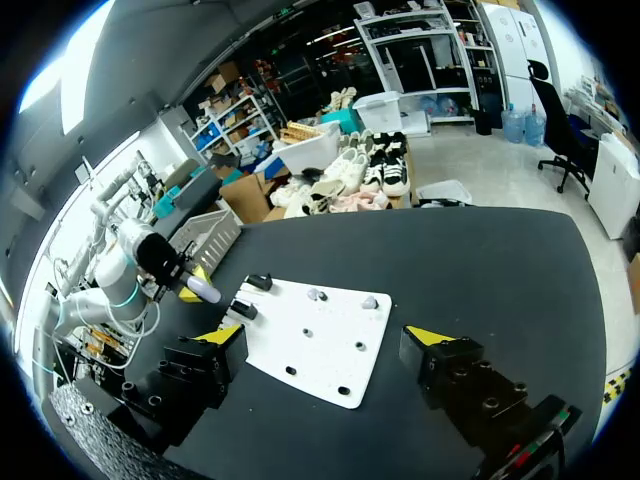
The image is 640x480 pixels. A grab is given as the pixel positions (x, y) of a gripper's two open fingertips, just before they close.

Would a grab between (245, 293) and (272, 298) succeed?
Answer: No

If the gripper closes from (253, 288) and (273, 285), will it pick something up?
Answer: No

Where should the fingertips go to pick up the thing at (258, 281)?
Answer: [[248, 285], [282, 282]]

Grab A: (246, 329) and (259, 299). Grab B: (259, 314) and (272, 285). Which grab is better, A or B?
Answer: A

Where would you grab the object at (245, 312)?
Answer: [[232, 323], [260, 304]]

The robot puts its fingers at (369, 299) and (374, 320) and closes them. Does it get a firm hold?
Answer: Yes

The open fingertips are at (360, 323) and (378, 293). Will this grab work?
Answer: Yes

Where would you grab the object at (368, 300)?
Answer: [[356, 306], [389, 314]]

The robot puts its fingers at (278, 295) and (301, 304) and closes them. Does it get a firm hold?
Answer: No

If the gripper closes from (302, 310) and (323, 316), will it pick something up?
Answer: No

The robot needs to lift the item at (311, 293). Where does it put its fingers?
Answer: [[315, 312], [323, 288]]

